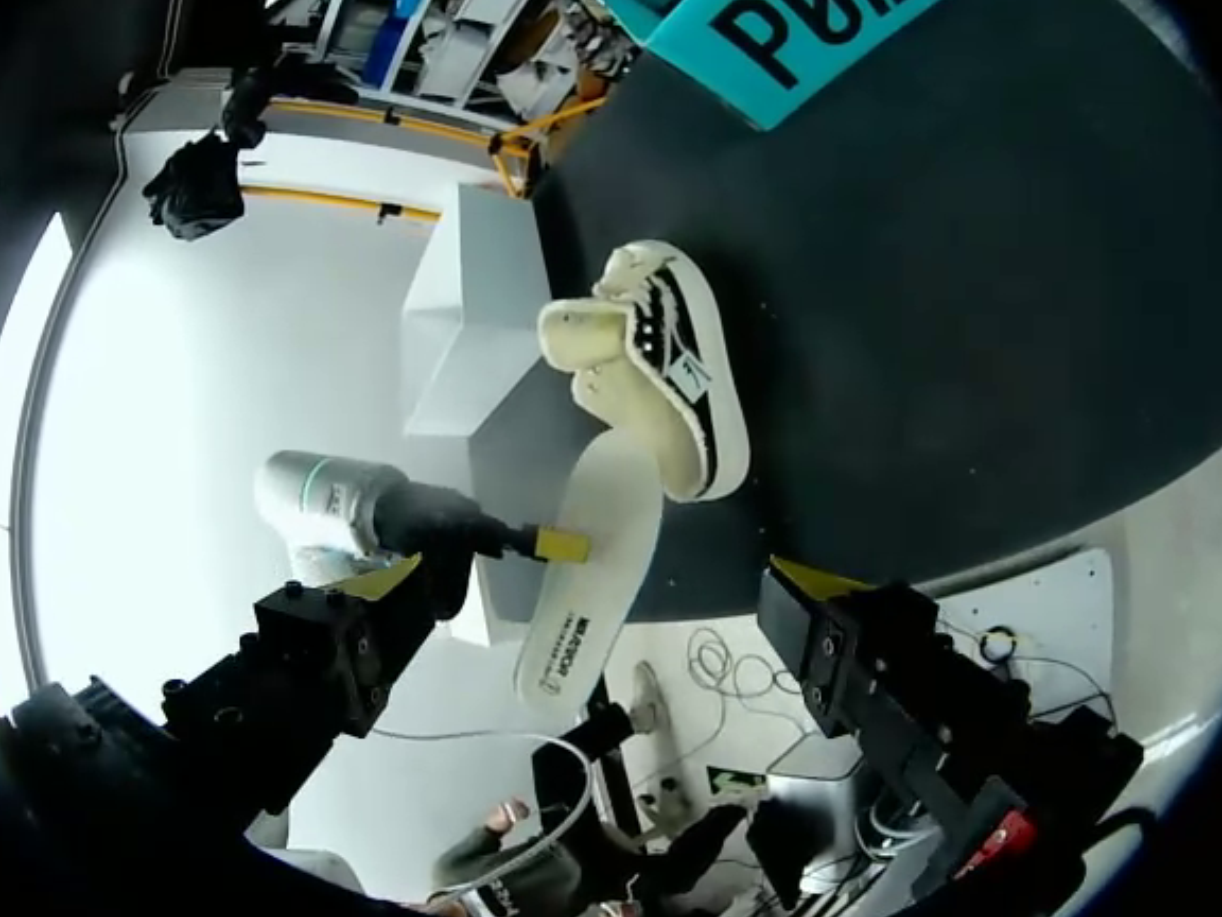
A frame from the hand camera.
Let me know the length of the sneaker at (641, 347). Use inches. About 8.2 in.
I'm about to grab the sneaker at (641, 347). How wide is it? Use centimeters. Approximately 12.6 cm.
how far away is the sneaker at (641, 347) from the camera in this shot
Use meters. About 0.332 m from the camera.
